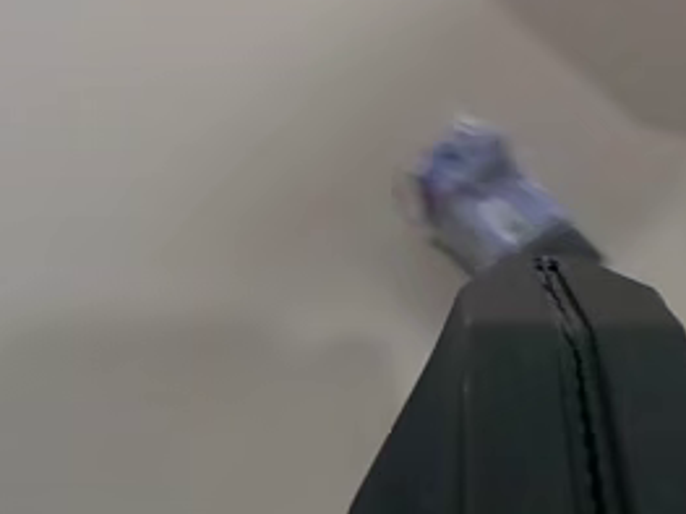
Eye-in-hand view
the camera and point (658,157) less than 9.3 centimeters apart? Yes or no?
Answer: no
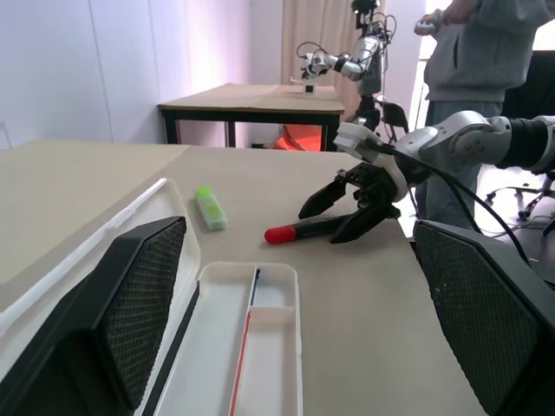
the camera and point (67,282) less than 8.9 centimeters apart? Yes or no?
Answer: no
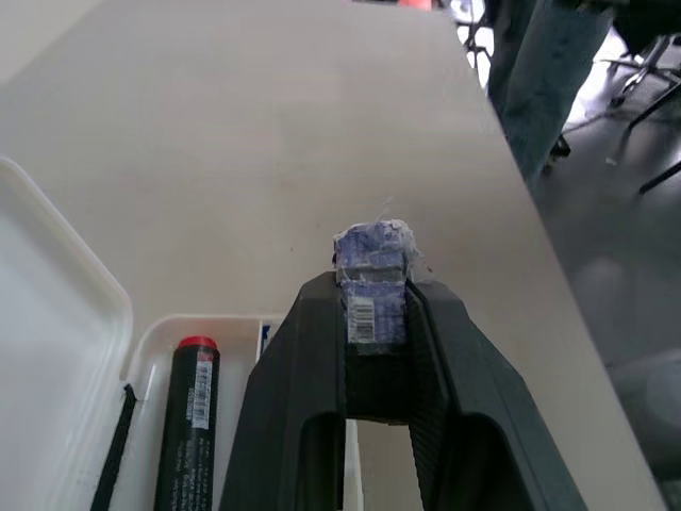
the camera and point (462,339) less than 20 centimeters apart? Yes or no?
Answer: yes
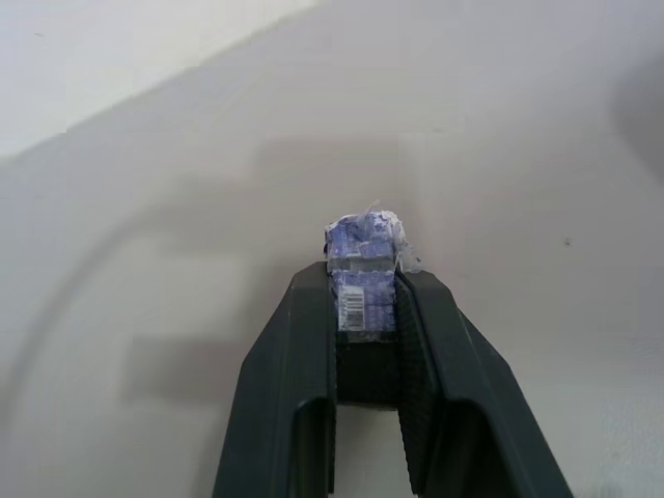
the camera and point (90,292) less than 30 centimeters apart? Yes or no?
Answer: yes
